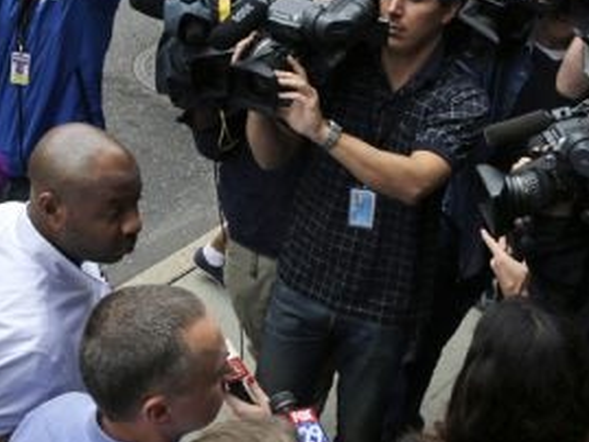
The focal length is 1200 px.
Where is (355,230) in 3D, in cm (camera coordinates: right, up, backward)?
(16, -3, -328)

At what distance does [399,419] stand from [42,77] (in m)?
1.67

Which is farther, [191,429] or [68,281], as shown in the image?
[68,281]

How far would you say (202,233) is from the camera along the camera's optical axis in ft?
18.6

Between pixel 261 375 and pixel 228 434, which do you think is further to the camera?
pixel 261 375

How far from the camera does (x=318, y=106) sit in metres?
3.16

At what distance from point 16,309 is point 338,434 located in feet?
4.36

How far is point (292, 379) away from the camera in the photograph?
3.46 m

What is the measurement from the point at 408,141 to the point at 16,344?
1.19m

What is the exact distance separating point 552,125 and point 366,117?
596 mm

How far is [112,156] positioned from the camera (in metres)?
2.72

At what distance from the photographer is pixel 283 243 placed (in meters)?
3.52

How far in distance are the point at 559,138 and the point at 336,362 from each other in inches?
41.9

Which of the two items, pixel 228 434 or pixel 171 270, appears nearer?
pixel 228 434

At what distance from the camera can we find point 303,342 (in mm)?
3400

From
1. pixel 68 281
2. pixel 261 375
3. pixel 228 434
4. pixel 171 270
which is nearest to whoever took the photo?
pixel 228 434

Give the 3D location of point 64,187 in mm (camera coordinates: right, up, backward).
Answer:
(-516, 76, -2671)

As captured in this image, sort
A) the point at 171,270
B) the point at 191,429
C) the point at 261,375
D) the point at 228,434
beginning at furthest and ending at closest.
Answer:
the point at 171,270 → the point at 261,375 → the point at 191,429 → the point at 228,434

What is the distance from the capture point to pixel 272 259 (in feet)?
12.1

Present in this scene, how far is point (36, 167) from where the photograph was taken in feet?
8.90

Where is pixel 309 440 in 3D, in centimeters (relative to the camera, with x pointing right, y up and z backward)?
(3, -44, -242)

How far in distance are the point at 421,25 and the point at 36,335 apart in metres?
1.28

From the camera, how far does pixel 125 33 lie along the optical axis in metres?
7.86
